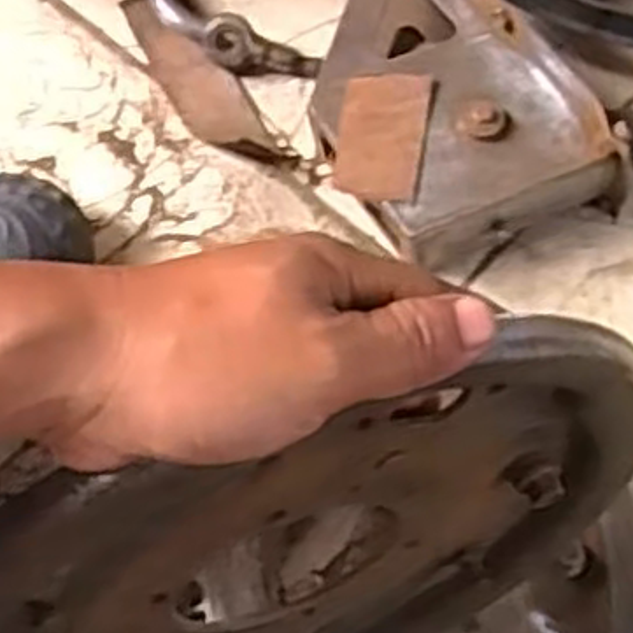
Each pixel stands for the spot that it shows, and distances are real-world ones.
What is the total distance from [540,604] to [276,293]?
35.9cm

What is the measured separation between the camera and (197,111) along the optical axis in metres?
0.755

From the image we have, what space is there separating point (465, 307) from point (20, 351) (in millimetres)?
123

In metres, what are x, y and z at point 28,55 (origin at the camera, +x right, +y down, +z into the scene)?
(-0.198, -0.180, 0.768)

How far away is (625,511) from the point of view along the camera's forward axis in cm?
60.7

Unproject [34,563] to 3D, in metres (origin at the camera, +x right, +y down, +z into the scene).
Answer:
(-0.084, 0.072, 0.348)

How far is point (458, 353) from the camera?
0.323 meters

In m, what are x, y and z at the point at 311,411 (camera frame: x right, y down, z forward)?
(-0.001, 0.024, 0.296)

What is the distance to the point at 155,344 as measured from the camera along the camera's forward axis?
0.285 meters

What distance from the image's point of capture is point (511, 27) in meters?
0.676

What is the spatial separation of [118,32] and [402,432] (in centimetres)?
47.3

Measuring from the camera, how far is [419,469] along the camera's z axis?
1.366 feet

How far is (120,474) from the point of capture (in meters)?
0.317

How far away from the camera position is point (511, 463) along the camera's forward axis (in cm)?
45.5

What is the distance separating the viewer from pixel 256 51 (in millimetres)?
741

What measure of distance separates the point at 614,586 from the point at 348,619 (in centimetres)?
15.2

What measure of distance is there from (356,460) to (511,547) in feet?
0.492
